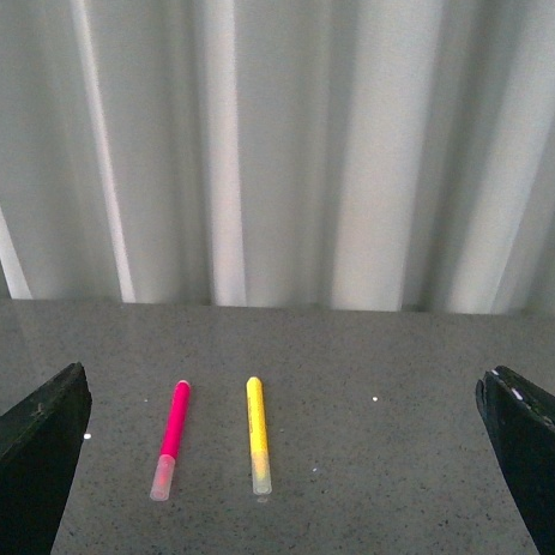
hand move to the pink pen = left 7.0 cm, down 28.3 cm, forward 21.5 cm
